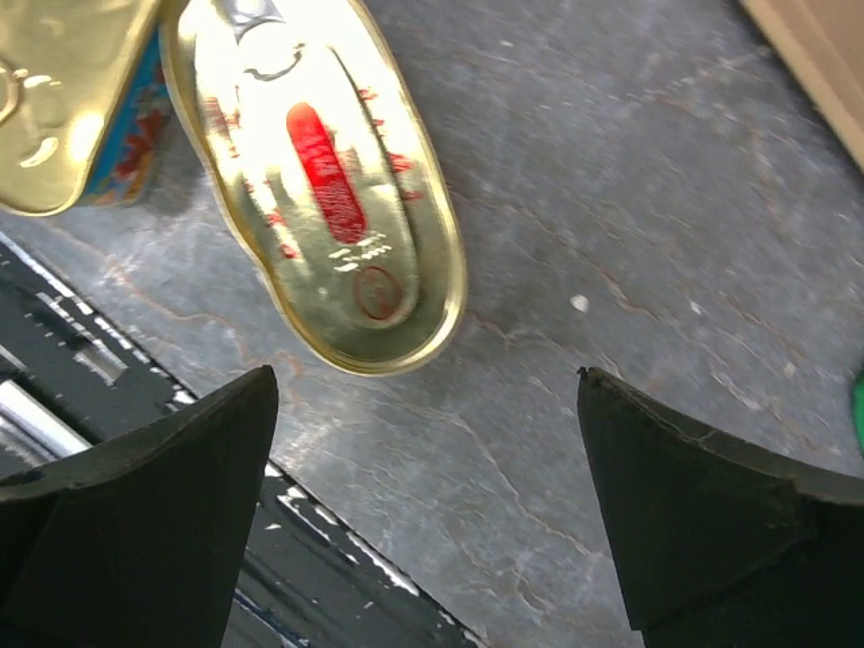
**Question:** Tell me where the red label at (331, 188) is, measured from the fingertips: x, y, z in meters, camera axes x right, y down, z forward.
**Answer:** [-0.032, -0.063, 0.029]

